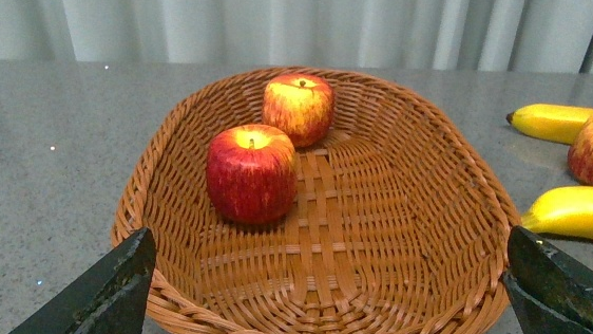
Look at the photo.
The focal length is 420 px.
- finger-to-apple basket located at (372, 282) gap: 18 cm.
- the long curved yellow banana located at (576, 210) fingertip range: 30 cm.
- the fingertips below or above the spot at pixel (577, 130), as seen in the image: Below.
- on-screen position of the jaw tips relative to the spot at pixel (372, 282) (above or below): Above.
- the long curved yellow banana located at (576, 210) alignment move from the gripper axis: 21 cm to the right; 13 cm down.
